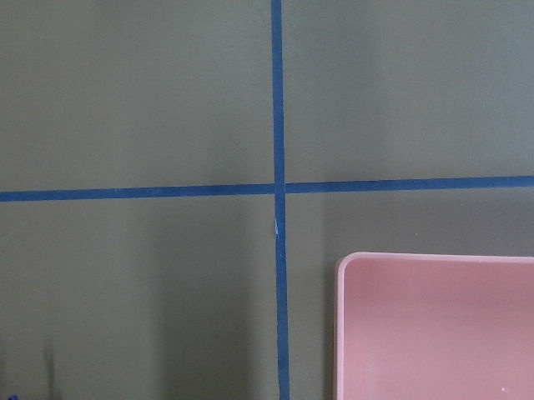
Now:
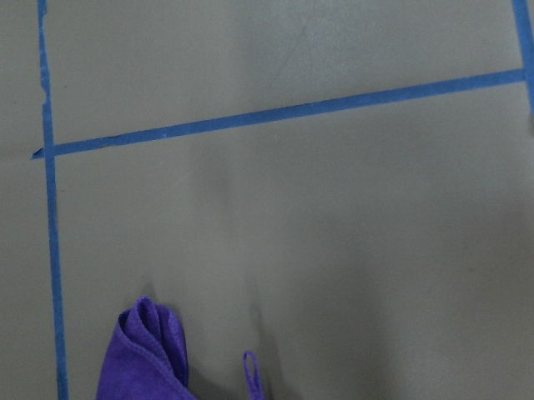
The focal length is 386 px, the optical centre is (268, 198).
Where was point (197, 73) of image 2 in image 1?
[26, 151]
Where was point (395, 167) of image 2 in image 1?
[172, 250]
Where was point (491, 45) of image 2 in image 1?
[253, 164]
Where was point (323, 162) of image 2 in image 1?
[118, 238]
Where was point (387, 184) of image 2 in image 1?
[164, 262]
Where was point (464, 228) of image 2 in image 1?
[215, 303]
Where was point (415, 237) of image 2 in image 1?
[179, 307]
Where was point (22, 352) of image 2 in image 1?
out of view
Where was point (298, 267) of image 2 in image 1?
[87, 322]
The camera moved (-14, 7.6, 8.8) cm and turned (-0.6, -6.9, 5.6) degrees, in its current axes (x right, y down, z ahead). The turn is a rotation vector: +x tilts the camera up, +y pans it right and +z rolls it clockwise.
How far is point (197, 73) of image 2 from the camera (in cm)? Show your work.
Same point in image 1: (26, 151)
Lens distortion: small
With the camera's turn undone = (26, 151) rotated by (0.6, 6.9, -5.6) degrees = (83, 170)
Shift in x = 83 - 197 = -114 px
Pixels from centre = 83 - 268 = -185 px
Depth = (focal length * move right - pixels from centre * move ahead) / shift = (386 * (-14) - (-185) * 8.8) / (-114) = (-5404 - (-1628)) / (-114) = -3776 / (-114) = 33.1 cm
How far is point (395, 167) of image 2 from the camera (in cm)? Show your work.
Same point in image 1: (172, 250)
Lens distortion: small
With the camera's turn undone = (172, 250) rotated by (0.6, 6.9, -5.6) degrees = (225, 251)
Shift in x = 225 - 395 = -170 px
Pixels from centre = 225 - 268 = -43 px
Depth = (focal length * move right - pixels from centre * move ahead) / shift = (386 * (-14) - (-43) * 8.8) / (-170) = (-5404 - (-378.4)) / (-170) = -5025.6 / (-170) = 29.6 cm
